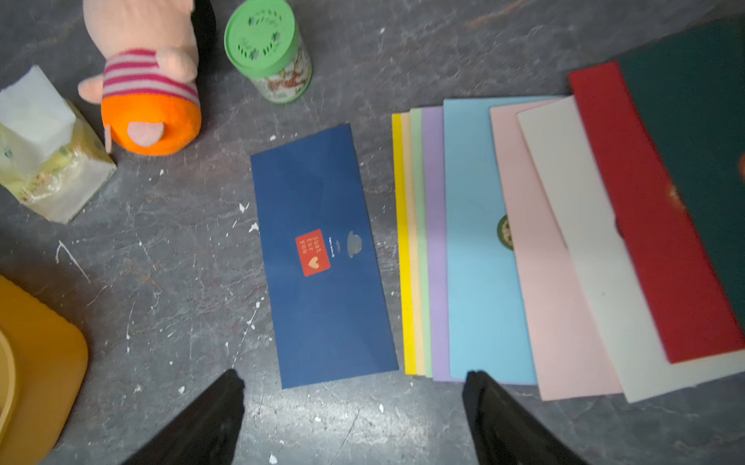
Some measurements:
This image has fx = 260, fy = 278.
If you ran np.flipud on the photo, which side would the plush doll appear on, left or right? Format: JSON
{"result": "left"}
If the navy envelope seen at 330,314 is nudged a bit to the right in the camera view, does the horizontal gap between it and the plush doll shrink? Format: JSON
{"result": "no"}
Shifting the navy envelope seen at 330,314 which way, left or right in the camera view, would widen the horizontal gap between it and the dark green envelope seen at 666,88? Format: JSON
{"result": "left"}
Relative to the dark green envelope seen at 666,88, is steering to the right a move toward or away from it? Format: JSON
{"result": "toward"}
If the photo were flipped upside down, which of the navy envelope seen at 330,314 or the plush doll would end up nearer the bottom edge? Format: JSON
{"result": "the plush doll"}
